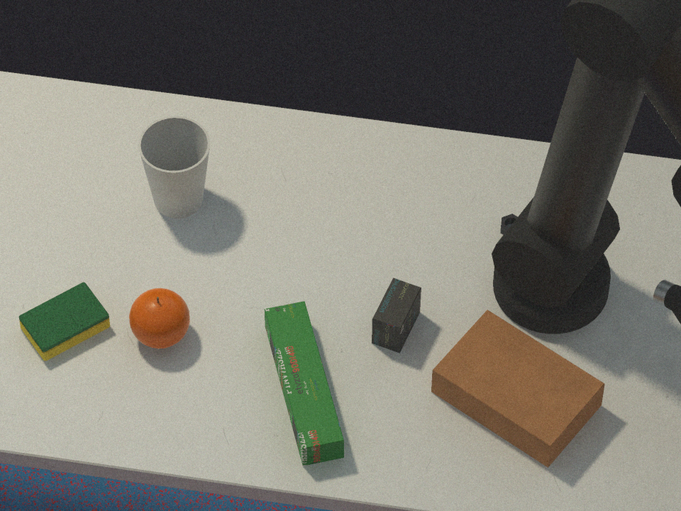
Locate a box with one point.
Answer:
(396, 315)

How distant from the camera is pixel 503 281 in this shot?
3385mm

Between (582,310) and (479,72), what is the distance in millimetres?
575

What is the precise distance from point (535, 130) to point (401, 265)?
54.6cm

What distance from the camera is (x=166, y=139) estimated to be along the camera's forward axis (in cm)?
345.7

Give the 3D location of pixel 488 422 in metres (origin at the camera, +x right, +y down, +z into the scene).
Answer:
(0.176, 0.199, 3.291)

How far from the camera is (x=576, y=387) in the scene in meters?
3.28

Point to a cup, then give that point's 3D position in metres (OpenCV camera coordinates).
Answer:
[175,164], at (-0.209, -0.115, 3.493)

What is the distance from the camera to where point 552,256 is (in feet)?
10.73

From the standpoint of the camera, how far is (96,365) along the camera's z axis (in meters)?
3.35

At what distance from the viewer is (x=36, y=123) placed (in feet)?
11.71

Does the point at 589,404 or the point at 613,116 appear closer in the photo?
the point at 613,116

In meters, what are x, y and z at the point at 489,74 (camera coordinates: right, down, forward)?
(0.206, -0.250, 3.828)

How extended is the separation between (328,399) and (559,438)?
27.8 cm

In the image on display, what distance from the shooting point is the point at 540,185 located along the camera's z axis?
127.12 inches

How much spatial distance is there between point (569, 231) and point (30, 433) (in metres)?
0.69

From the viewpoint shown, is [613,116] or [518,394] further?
[518,394]

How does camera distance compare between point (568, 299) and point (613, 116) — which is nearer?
point (613, 116)

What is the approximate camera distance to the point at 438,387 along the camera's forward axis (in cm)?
331.3
